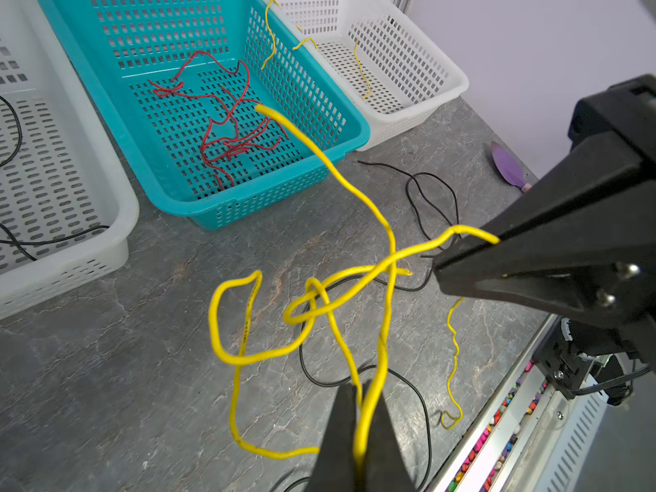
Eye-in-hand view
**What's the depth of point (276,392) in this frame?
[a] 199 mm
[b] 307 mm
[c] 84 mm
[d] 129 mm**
[b] 307 mm

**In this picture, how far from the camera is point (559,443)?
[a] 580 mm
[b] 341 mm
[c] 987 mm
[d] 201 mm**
[b] 341 mm

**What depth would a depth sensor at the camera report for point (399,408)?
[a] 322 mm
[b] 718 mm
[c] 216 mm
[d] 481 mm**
[a] 322 mm

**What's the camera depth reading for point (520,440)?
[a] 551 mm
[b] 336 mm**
[b] 336 mm

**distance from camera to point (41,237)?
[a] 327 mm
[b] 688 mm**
[a] 327 mm

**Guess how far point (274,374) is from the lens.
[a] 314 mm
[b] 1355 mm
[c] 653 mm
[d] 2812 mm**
[a] 314 mm

